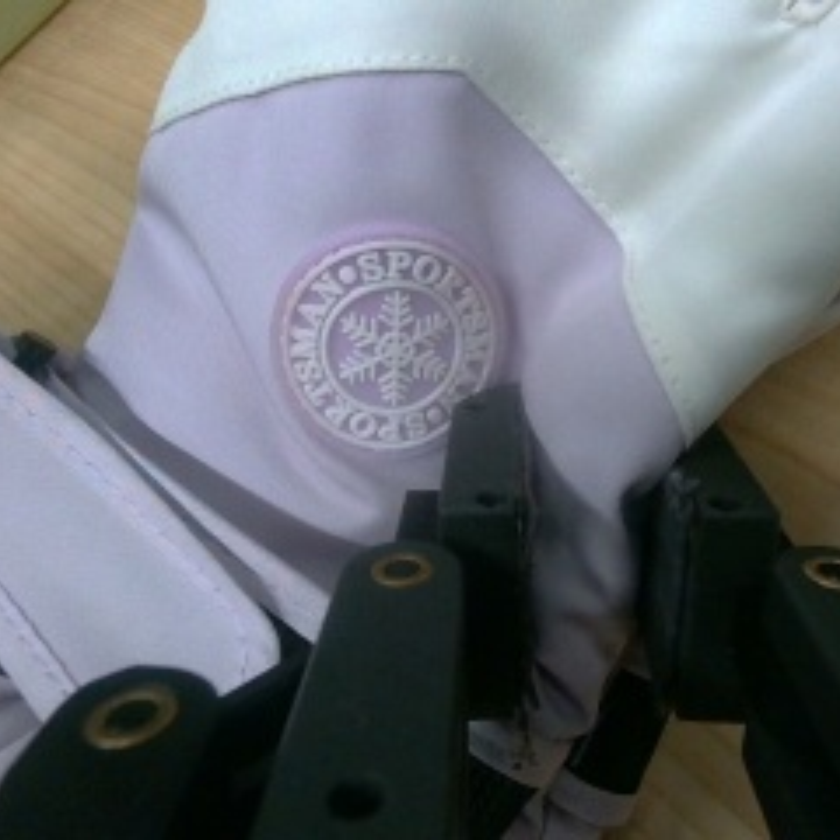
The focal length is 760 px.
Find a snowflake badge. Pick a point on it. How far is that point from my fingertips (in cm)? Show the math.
Where the fingertips would meet: at (559, 463), depth ≈ 11.2 cm
Snowflake badge: at (390, 348), depth ≈ 8.9 cm
Ahead = object depth − fingertip depth = 8.9 − 11.2 = -2.3 cm
Right of the fingertips ≈ -2.2 cm
Down from the fingertips ≈ -1.5 cm
Straight-line distance = √(ahead² + right² + down²) = √((-2.3)² + (-2.2)² + (-1.5)²) = 3.5 cm
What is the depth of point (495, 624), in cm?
7.7
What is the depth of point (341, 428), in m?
0.091
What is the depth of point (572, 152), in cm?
8.4
